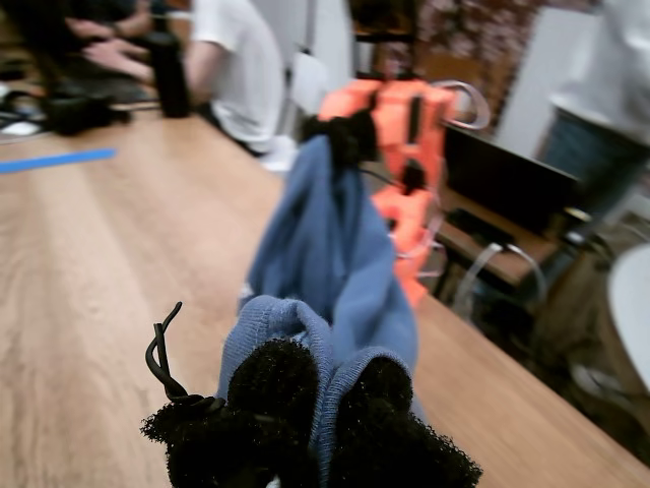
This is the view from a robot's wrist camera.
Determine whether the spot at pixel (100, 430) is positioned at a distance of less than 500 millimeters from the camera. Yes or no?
yes
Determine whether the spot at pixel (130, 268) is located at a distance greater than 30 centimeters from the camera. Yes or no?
yes
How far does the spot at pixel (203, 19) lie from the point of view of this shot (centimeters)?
Looks like 92.1 centimeters.
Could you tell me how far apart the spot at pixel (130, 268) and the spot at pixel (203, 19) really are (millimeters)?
776 millimeters
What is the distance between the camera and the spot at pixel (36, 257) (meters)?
0.449 meters, roughly.
